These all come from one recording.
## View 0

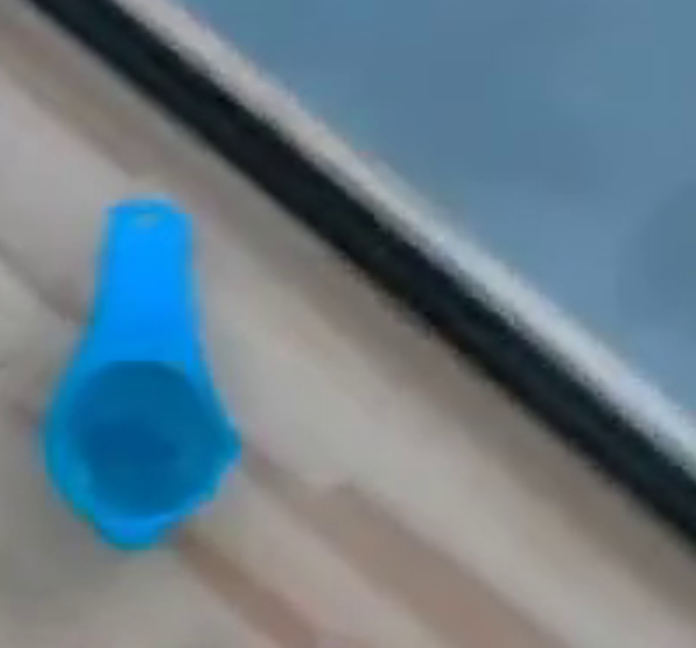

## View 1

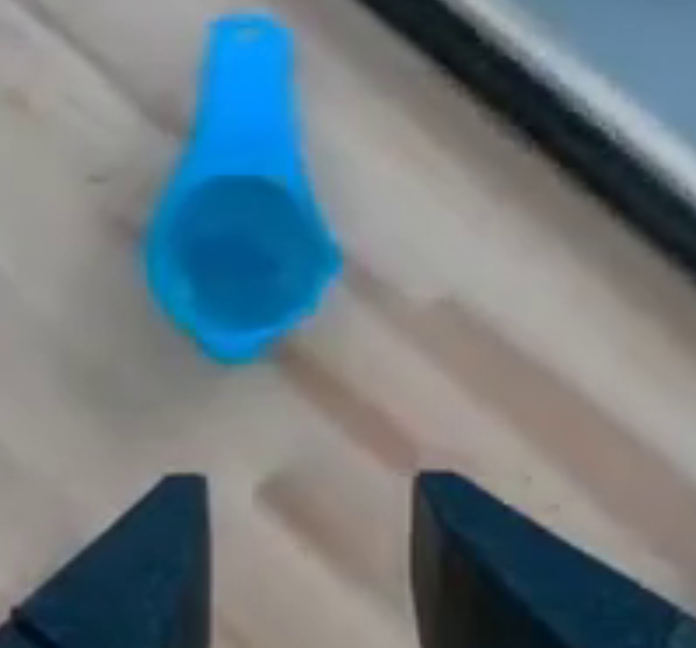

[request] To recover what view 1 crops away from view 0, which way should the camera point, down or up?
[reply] Up.
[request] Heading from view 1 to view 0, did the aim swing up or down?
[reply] Up.
